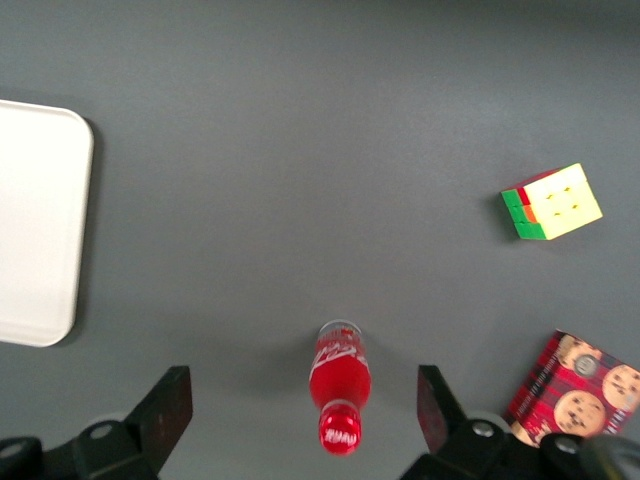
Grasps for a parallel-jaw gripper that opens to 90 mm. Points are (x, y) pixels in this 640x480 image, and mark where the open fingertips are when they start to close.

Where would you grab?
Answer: [[304, 400], [375, 400]]

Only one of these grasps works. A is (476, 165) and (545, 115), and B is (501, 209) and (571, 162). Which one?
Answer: B

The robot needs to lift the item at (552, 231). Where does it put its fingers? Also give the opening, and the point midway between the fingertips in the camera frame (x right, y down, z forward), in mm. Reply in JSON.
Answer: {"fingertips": [[525, 168], [563, 239]], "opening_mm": 83, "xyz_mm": [225, -37, 392]}

